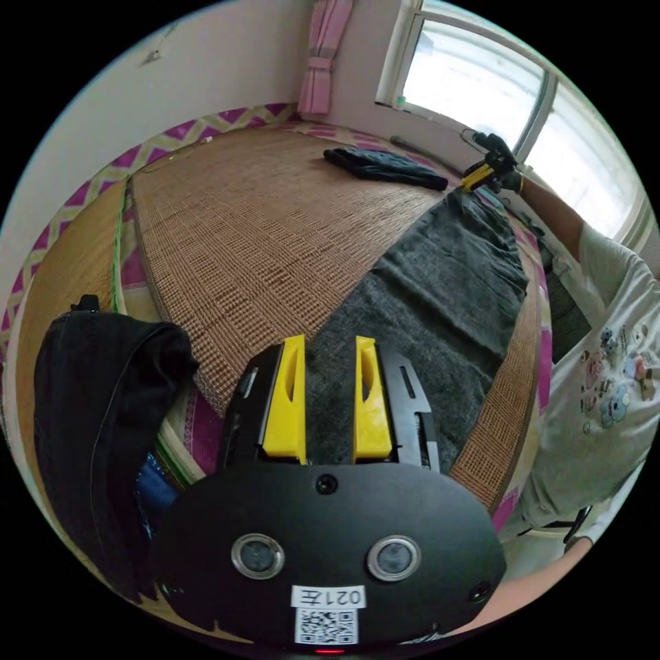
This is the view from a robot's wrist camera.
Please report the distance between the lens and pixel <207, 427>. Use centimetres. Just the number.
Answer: 17.5
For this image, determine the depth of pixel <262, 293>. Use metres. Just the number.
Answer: 0.252
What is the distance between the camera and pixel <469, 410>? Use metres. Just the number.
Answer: 0.219
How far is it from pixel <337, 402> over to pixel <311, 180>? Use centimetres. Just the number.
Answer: 54.0
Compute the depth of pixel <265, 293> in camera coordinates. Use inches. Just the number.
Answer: 10.0
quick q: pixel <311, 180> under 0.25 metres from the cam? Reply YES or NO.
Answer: NO
